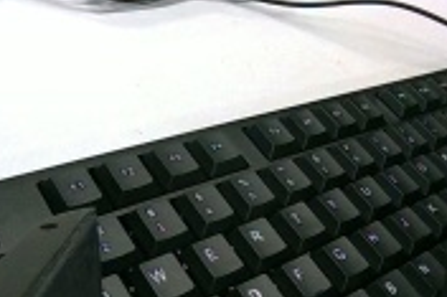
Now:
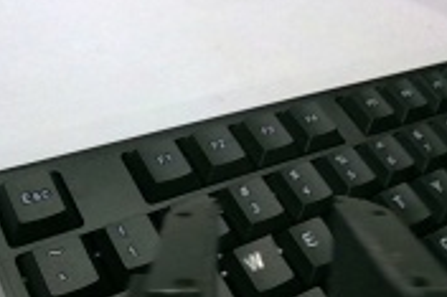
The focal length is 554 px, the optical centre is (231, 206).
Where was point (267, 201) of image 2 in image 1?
[173, 221]
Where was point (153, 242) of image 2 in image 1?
hidden
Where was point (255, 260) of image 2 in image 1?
[159, 273]
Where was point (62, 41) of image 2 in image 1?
out of view
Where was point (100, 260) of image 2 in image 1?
hidden
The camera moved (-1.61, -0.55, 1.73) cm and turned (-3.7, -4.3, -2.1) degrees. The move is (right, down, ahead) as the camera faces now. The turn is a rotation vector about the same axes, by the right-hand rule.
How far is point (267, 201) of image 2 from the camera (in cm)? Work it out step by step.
Same point in image 1: (173, 221)
Lens distortion: small
Corrected for the turn = (173, 221) rotated by (3.7, 4.3, 2.1) degrees = (215, 184)
Parallax in x = 215 - 267 = -52 px
Pixels from centre = 215 - 231 = -16 px
Depth = (focal length * move right - pixels from centre * move ahead) / parallax = (554 * (-1.61) - (-16) * 1.73) / (-52) = (-891.94 - (-27.68)) / (-52) = -864.26 / (-52) = 16.6 cm
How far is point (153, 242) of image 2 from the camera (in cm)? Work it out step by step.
Same point in image 1: hidden, so can't triangulate
Depth ≈ 14.4 cm
